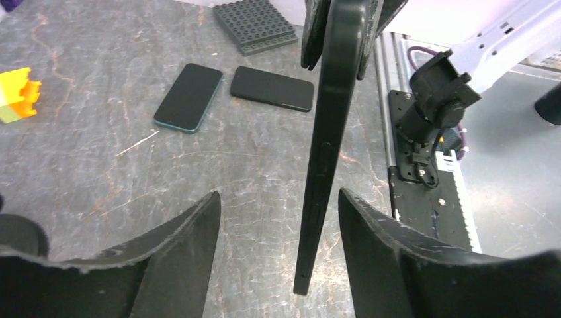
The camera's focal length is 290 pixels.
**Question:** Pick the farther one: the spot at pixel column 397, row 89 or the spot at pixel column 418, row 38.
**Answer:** the spot at pixel column 418, row 38

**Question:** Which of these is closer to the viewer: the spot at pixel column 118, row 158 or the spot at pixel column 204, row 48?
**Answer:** the spot at pixel column 118, row 158

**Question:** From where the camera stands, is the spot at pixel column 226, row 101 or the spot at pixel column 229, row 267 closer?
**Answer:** the spot at pixel column 229, row 267

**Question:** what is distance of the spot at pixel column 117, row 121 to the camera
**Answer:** 43.5 cm

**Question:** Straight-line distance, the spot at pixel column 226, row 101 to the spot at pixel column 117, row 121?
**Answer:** 17.1 cm

